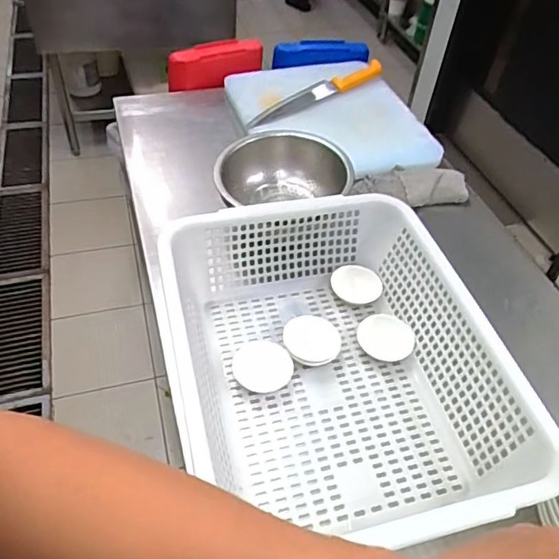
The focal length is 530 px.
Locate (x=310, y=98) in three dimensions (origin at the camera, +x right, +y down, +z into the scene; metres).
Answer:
(0.064, -0.371, 1.082)

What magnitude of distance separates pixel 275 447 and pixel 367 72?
816mm

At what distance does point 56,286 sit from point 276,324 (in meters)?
1.40

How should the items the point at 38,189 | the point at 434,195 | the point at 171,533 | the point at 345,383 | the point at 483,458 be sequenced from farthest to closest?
the point at 38,189, the point at 434,195, the point at 345,383, the point at 483,458, the point at 171,533

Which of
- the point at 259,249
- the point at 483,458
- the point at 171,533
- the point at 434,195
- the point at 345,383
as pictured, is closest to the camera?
the point at 171,533

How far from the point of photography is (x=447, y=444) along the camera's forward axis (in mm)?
615

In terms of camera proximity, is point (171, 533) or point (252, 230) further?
point (252, 230)

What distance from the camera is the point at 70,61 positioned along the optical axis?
7.249ft

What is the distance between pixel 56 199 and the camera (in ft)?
7.00

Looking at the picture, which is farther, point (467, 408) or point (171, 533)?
point (467, 408)

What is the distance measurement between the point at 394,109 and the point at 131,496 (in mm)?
954

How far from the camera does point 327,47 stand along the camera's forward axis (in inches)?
47.16

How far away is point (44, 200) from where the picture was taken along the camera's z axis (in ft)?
7.03

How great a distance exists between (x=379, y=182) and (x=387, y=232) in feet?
0.67

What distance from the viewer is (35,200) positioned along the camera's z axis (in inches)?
84.21

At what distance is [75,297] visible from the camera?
183.7cm

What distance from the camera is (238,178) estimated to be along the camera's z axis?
844 mm

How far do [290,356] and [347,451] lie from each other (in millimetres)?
135

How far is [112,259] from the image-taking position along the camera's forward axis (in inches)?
77.41

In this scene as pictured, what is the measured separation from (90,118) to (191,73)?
4.557 feet

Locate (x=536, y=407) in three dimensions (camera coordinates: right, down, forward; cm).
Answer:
(25.8, 12.9, 53.1)

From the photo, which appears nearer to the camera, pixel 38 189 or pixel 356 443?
pixel 356 443

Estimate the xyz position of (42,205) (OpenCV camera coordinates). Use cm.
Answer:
(-95.4, -29.8, 212.8)
